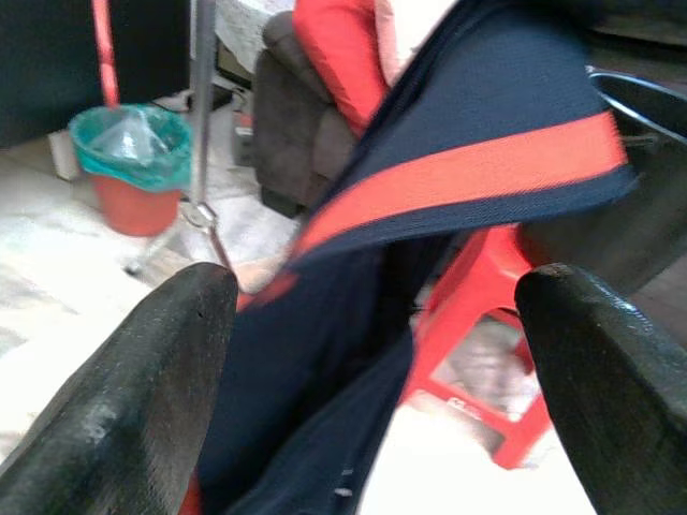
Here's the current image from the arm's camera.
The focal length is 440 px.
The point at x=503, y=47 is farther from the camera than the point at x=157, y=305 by 31 millimeters.
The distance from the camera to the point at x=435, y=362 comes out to 859 millimeters.
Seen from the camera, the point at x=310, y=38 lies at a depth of 889 millimeters.
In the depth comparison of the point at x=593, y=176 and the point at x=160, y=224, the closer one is the point at x=593, y=176.
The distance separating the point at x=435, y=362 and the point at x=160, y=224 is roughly 720 millimeters.
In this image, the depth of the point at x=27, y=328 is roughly 832 millimeters.
